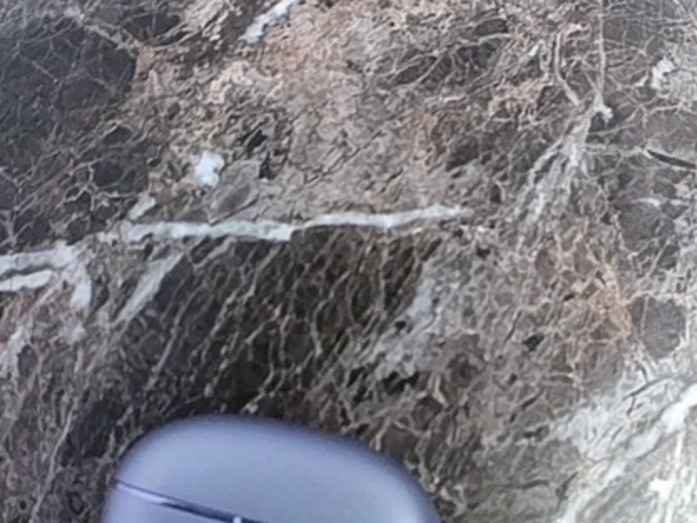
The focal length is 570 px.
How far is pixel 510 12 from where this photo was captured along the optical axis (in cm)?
15.6

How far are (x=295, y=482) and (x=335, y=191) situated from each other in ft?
0.23

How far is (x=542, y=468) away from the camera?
11.6cm

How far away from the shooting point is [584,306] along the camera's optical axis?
0.421 ft

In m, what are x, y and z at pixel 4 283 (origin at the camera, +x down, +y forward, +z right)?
(0.004, 0.122, -0.083)

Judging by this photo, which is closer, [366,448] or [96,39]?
[366,448]

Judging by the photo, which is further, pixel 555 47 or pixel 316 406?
pixel 555 47

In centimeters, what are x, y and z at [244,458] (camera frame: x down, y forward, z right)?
(3.3, 9.1, -1.7)

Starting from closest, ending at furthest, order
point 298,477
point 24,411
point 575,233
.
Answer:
point 298,477
point 24,411
point 575,233

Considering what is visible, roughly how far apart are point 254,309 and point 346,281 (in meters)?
0.02

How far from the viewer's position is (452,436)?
11.7 centimetres

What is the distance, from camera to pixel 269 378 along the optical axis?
119mm

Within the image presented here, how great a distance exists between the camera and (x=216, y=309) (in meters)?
0.12

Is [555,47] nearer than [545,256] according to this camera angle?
No

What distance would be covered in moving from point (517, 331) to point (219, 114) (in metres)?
0.09

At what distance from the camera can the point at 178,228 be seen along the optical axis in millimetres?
129

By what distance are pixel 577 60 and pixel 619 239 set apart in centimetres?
5.5

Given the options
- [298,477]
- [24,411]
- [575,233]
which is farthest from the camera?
[575,233]

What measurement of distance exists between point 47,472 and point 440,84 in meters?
0.14

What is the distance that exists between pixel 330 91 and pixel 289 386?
74 mm

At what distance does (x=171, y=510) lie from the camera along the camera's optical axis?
0.278ft

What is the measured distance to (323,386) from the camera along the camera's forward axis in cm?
11.9

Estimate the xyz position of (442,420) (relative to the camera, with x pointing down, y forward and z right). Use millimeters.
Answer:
(34, 118, 20)
